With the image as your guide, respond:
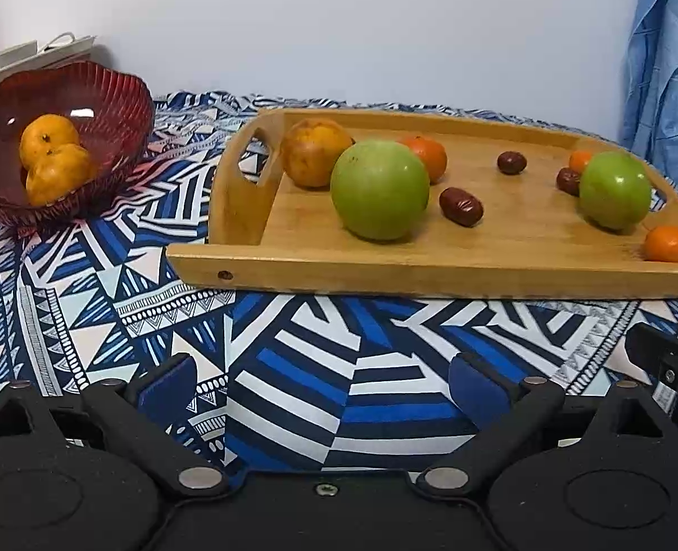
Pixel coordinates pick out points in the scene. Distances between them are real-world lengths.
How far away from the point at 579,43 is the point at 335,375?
0.71m

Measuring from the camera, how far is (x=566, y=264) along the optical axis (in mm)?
205

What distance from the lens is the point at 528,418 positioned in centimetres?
7.9

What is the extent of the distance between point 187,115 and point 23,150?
262 mm

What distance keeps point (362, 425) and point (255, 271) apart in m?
0.09

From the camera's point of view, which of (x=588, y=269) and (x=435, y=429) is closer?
(x=435, y=429)

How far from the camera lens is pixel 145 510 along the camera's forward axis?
0.162ft

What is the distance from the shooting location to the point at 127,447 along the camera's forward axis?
0.07 metres

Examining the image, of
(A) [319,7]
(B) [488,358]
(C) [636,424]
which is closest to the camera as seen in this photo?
(C) [636,424]

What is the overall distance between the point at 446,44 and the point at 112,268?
0.59 meters

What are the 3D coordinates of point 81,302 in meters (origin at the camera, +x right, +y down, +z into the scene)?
(-0.156, 0.018, 0.220)

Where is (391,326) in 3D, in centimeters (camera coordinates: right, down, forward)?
(2.6, 2.5, 20.7)

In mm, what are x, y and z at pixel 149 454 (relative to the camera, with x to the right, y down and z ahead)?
(-34, 33, 65)

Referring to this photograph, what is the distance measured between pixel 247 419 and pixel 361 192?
129 millimetres

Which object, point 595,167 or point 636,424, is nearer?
point 636,424

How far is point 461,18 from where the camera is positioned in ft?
1.80

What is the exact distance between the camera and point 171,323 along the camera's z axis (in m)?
0.21

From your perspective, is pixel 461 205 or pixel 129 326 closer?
pixel 129 326

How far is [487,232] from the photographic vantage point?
26.2cm

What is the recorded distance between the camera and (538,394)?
89mm

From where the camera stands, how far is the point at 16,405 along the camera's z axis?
0.07 meters

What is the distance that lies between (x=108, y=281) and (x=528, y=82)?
2.251 ft

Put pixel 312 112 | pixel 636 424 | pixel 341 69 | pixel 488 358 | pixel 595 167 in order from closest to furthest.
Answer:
pixel 636 424
pixel 488 358
pixel 595 167
pixel 312 112
pixel 341 69
